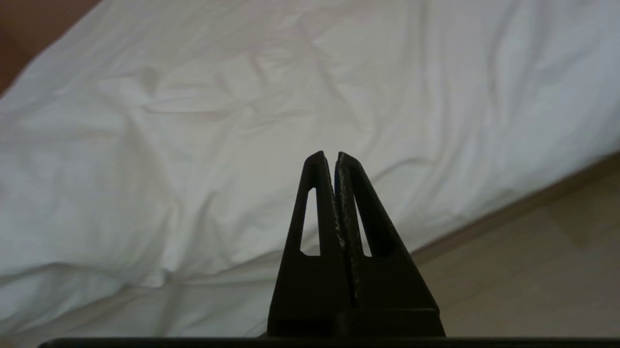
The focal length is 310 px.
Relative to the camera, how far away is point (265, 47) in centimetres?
58.7

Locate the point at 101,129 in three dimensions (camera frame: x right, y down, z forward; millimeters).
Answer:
(-339, -73, 509)

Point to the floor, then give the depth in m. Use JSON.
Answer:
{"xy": [533, 252], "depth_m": 0.874}

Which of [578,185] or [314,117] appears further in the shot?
[578,185]

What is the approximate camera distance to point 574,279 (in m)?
0.813

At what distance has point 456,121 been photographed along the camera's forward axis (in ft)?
1.349

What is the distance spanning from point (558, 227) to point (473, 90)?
735 mm

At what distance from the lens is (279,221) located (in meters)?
0.391

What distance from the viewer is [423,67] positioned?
44.9 centimetres

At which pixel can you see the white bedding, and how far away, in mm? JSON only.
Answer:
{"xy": [241, 121], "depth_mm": 456}

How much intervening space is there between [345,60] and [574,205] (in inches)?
34.82

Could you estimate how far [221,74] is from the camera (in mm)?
547

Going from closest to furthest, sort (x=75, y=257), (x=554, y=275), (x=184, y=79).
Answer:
(x=75, y=257)
(x=184, y=79)
(x=554, y=275)

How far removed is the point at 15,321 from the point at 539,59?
2.456 feet

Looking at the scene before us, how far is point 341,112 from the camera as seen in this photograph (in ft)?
1.438

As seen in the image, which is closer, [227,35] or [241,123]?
[241,123]

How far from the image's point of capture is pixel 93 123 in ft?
1.755

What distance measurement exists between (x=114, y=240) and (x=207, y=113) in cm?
21.7

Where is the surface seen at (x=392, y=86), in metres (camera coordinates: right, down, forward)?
(0.115, -0.123, 0.441)
